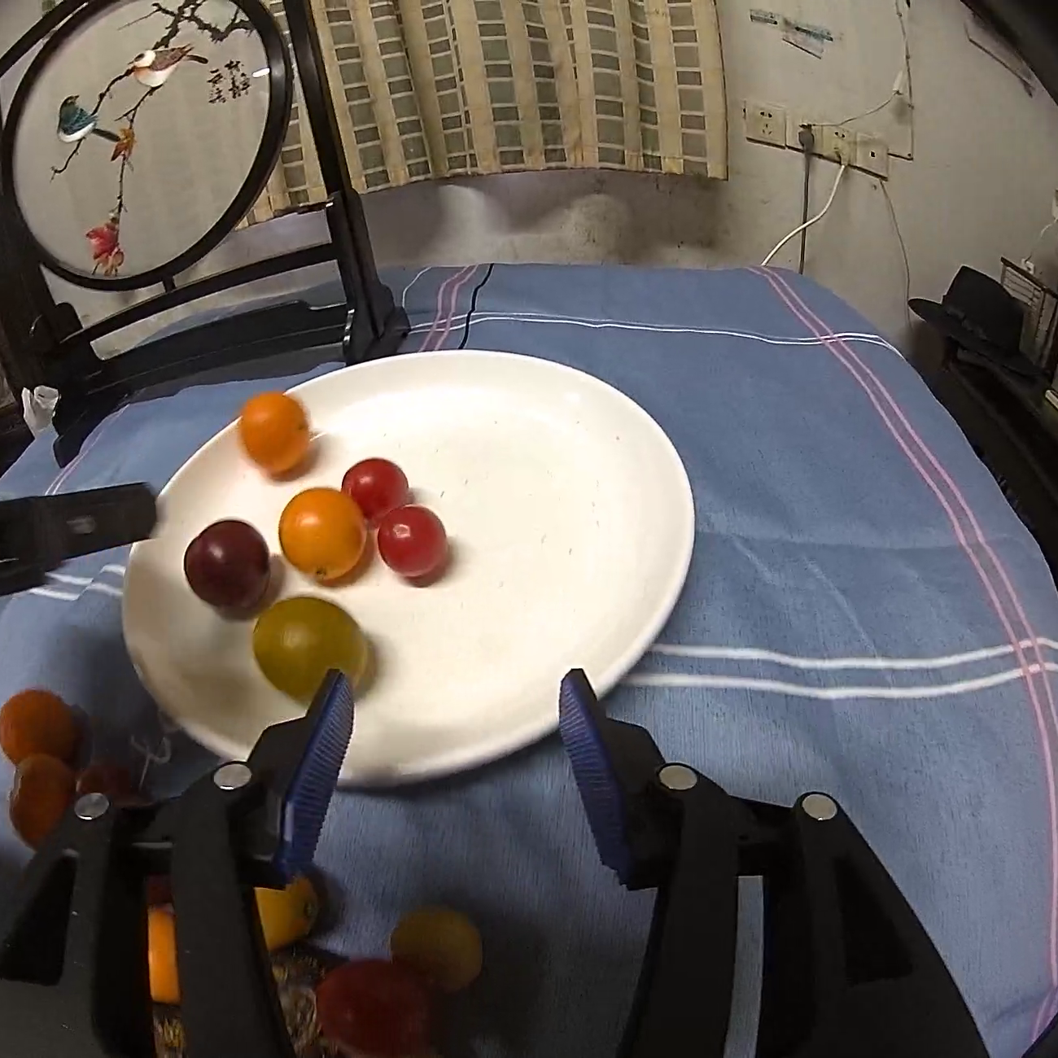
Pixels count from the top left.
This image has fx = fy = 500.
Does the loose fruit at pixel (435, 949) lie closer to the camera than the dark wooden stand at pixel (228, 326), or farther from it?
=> closer
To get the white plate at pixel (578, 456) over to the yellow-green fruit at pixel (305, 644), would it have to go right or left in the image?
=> left
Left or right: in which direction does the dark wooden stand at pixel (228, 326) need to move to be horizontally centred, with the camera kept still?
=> right
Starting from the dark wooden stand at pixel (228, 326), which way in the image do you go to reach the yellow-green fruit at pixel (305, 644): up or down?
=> down
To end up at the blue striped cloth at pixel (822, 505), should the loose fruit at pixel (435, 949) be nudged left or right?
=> right
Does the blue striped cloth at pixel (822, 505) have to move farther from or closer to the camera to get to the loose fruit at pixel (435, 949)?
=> closer
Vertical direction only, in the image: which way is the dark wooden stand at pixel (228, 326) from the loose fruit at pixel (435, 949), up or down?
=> up
